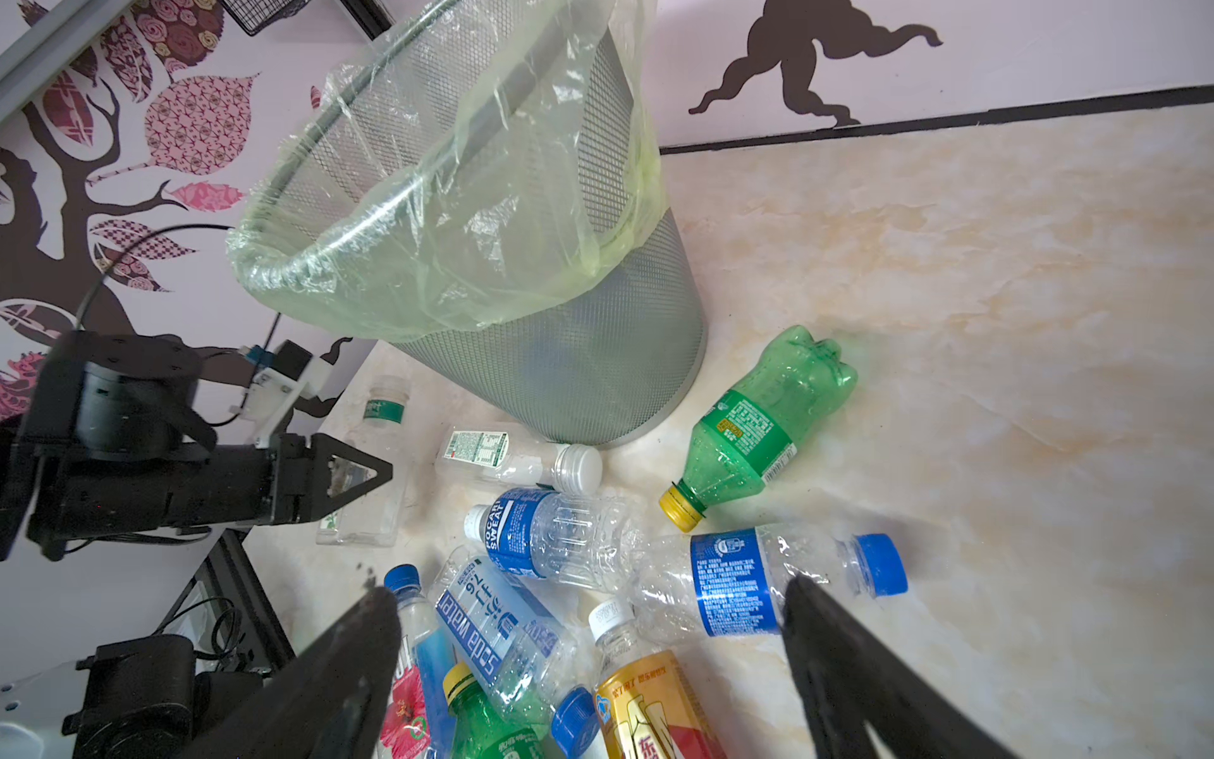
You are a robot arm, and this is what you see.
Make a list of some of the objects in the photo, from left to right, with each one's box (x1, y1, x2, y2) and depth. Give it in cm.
1. plastic trash bag: [228, 0, 668, 342], 16.3 cm
2. mesh trash can: [247, 0, 706, 445], 30.6 cm
3. clear plastic bottle: [376, 564, 456, 759], 30.5 cm
4. clear plastic bottle: [431, 546, 599, 757], 28.5 cm
5. clear plastic bottle: [436, 422, 603, 495], 37.6 cm
6. clear plastic bottle: [465, 488, 641, 593], 29.9 cm
7. clear plastic bottle: [589, 597, 726, 759], 24.0 cm
8. clear plastic bottle: [631, 524, 907, 644], 24.7 cm
9. green plastic bottle: [659, 325, 857, 532], 28.3 cm

